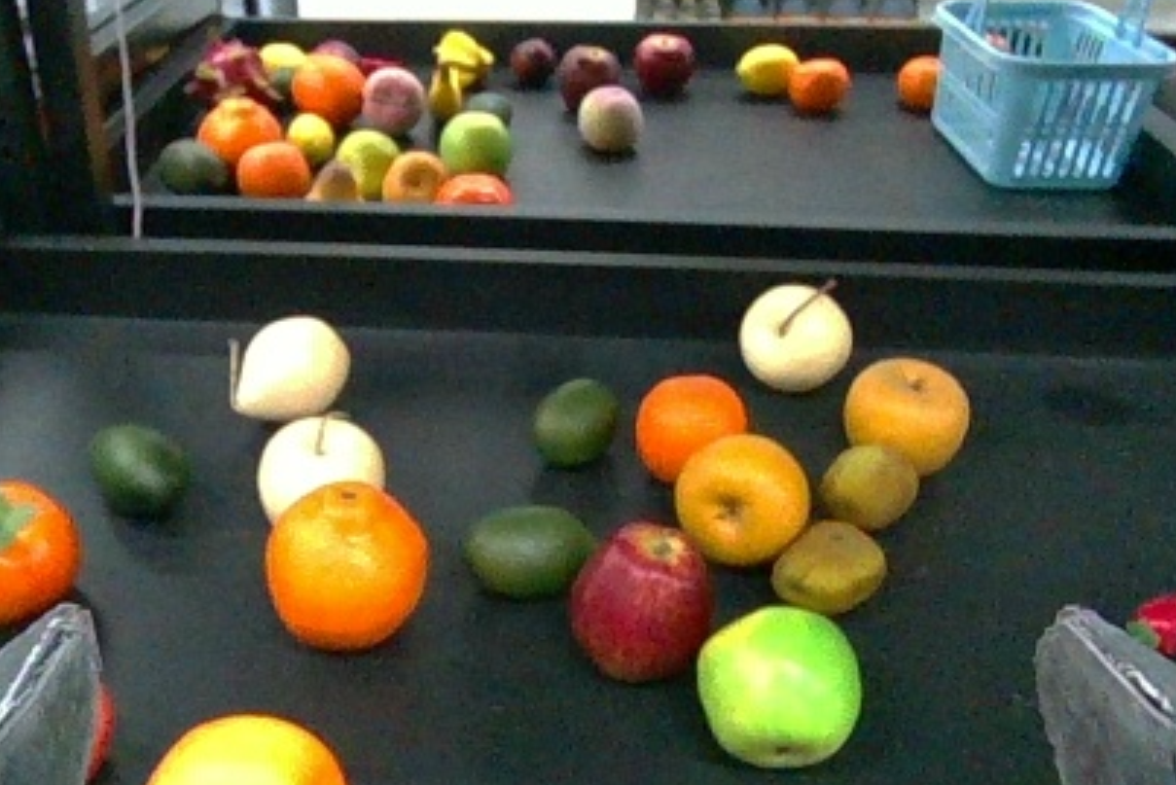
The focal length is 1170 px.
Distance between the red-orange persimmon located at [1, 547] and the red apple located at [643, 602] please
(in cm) roughly 37.4 centimetres
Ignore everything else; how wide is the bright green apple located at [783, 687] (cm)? roughly 8.4 centimetres
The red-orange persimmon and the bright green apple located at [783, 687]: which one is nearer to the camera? the bright green apple
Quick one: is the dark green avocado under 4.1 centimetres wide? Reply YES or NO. NO
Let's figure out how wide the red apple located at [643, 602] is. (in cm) roughly 8.1 centimetres
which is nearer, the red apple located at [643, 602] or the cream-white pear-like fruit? the red apple
